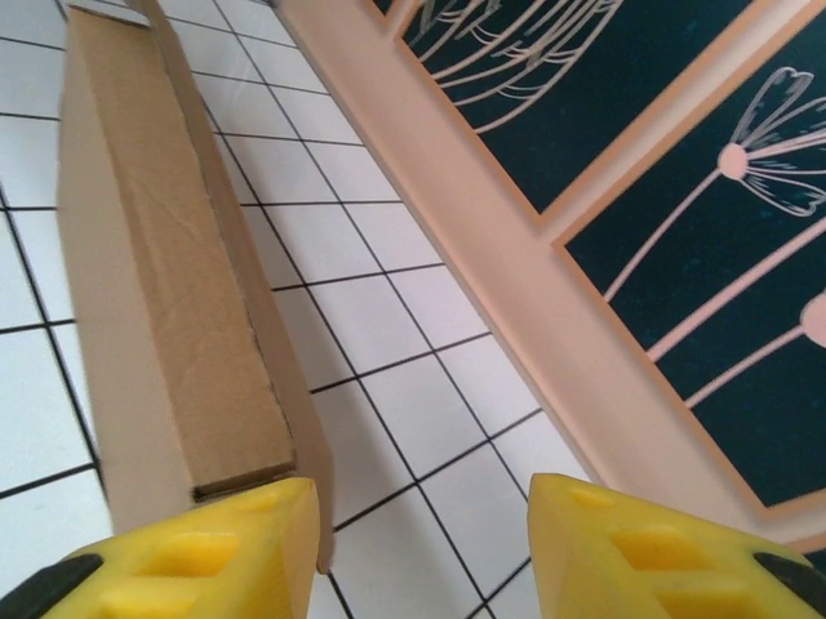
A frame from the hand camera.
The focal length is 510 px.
How close are the fingertips to the cardboard located at [204, 413], distance-wise? (in inches) 4.6
